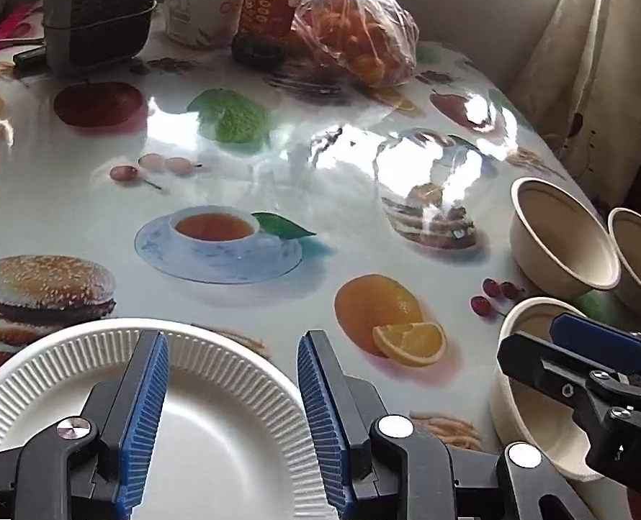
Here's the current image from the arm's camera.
the spot at [44, 249] vs the spot at [57, 107], which is further away Answer: Of the spot at [44, 249] and the spot at [57, 107], the more distant from the viewpoint is the spot at [57, 107].
Give me the range from the camera to the spot at [319, 262]. Measure in millimeters. Answer: The spot at [319, 262] lies at roughly 301 millimeters from the camera.
need distance the spot at [57, 107] to the spot at [238, 481]
Measure in millimeters. Answer: The spot at [238, 481] lies at a distance from the spot at [57, 107] of about 337 millimeters.
Identify the one closer to the camera: the spot at [98, 93] or the spot at [501, 516]. Answer: Depth-wise, of the spot at [98, 93] and the spot at [501, 516], the nearer is the spot at [501, 516].
What's the distance to the spot at [528, 236] from the camera position, in millimeters? Answer: The spot at [528, 236] is at a depth of 325 millimeters.
How far from the camera would you say the spot at [238, 481] is, in millimeters? Answer: The spot at [238, 481] appears at a camera distance of 189 millimeters.
How far from the spot at [528, 236] is the spot at [501, 516], in millimeters? Answer: The estimated distance from the spot at [528, 236] to the spot at [501, 516] is 293 millimeters.
